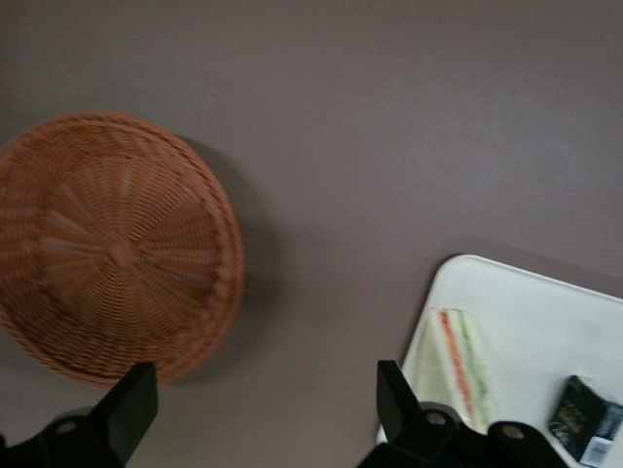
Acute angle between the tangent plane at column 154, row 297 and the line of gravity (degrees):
87 deg
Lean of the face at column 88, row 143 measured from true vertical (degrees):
32 deg
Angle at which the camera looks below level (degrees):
80 deg
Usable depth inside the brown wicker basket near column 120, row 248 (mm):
41 mm
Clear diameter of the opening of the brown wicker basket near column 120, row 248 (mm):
271 mm
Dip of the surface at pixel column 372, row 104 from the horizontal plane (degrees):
0 deg
